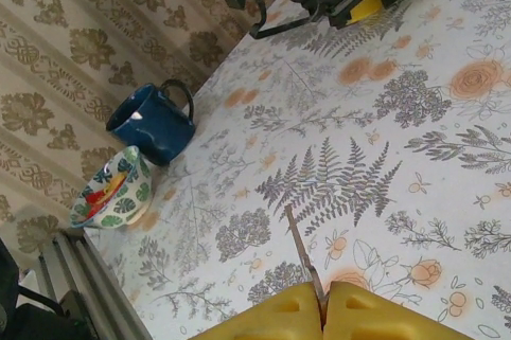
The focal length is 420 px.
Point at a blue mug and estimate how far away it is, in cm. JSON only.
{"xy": [147, 121], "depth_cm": 53.5}
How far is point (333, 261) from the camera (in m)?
0.294
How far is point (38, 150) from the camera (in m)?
0.642
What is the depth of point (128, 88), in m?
0.713
